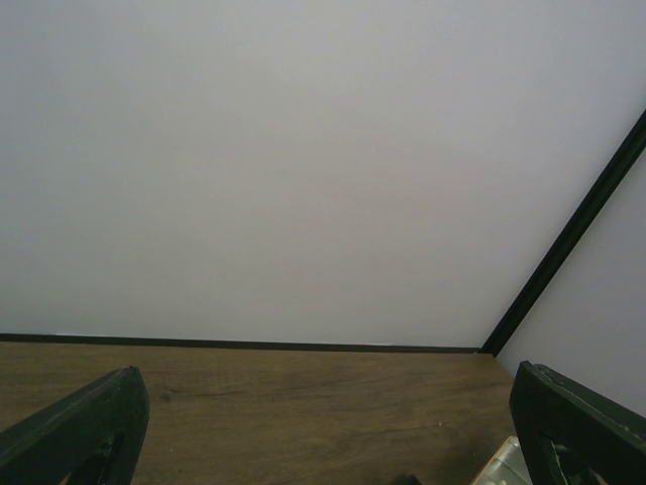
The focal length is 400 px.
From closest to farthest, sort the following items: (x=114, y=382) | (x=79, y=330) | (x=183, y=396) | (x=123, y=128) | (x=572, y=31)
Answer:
(x=114, y=382)
(x=123, y=128)
(x=183, y=396)
(x=79, y=330)
(x=572, y=31)

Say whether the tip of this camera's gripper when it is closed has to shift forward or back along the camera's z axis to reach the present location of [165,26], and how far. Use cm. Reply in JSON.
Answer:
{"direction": "forward", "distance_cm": 31.4}

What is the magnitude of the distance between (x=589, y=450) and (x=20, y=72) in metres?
0.514

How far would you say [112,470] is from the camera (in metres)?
0.081

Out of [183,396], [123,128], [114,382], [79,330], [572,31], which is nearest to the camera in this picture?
[114,382]

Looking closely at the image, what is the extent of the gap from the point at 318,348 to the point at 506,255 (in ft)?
1.440

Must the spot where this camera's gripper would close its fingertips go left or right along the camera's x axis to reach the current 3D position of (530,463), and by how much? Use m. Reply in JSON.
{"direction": "right", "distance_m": 0.044}

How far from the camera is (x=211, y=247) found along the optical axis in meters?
0.561

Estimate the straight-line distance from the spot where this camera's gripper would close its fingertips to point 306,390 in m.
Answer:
0.545

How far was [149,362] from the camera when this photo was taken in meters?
0.542

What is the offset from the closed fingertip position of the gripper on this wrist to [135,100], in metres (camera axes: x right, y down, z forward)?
(-0.212, -0.195, 0.338)

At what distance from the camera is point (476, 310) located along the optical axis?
893 mm

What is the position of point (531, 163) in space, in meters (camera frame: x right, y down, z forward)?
(0.373, -0.151, 0.717)

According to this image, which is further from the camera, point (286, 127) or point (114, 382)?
point (286, 127)

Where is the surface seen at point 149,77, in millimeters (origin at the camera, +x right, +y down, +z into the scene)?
(-193, -184, 428)

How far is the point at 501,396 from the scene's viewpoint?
0.787m

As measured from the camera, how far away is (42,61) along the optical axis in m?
0.387

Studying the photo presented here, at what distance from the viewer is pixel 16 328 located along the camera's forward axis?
1.695 ft

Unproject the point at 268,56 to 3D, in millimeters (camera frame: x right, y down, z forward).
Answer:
(-68, -222, 461)

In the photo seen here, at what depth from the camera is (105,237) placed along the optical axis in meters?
0.499

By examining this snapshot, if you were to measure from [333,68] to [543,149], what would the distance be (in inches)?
17.36

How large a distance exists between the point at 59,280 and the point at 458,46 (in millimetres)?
619

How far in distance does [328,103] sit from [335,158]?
0.253 ft

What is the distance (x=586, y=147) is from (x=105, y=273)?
33.63 inches

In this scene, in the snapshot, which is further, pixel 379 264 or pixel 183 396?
pixel 379 264

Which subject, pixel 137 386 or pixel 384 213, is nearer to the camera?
pixel 137 386

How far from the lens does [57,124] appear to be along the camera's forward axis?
41.8cm
